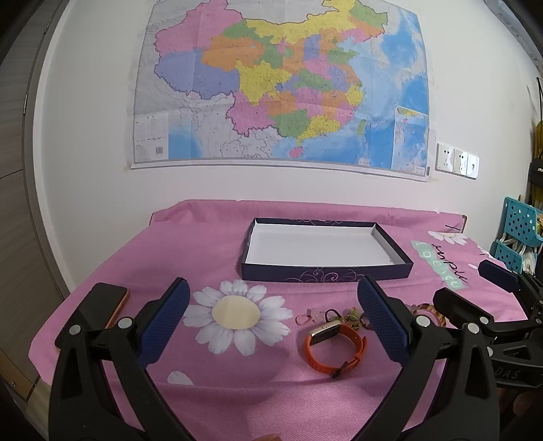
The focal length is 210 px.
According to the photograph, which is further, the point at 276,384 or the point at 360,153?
the point at 360,153

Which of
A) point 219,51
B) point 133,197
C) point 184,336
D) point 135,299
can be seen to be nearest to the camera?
point 184,336

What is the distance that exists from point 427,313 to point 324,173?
416 millimetres

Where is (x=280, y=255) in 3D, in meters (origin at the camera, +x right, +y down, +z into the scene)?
(0.013, 0.069, 0.386)

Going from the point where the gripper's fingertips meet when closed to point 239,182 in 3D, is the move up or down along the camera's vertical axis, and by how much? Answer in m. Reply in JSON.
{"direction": "up", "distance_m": 0.133}

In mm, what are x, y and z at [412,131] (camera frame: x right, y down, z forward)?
(409, -256, 471)

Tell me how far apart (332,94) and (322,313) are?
49.6cm

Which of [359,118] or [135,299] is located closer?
[135,299]

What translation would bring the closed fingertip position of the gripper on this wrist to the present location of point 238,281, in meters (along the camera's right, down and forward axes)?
(-0.054, 0.063, 0.181)

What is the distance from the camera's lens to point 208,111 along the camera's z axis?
0.48 meters

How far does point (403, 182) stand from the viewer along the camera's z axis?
52.8cm

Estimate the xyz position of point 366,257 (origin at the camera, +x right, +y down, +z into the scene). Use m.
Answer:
(0.187, 0.076, 0.384)

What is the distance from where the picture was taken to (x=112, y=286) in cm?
24.2

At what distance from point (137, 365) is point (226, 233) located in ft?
1.42

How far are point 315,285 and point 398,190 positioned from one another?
426 mm

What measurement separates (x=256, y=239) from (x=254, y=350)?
266mm

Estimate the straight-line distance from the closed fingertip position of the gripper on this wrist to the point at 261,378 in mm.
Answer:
128

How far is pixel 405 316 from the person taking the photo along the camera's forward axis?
6.6 centimetres

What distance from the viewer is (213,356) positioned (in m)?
0.18

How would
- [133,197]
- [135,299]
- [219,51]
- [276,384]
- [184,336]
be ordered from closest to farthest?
[276,384]
[184,336]
[135,299]
[219,51]
[133,197]

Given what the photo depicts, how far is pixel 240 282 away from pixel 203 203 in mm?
311

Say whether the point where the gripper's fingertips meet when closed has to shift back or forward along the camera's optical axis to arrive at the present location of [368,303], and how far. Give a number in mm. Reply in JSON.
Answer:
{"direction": "back", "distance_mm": 37}

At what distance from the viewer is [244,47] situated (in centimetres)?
41.1

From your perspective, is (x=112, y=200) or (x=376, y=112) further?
(x=112, y=200)

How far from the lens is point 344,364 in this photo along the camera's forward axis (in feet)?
0.54

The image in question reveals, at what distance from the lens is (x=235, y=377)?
0.16 metres

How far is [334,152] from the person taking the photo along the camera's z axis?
0.51 metres
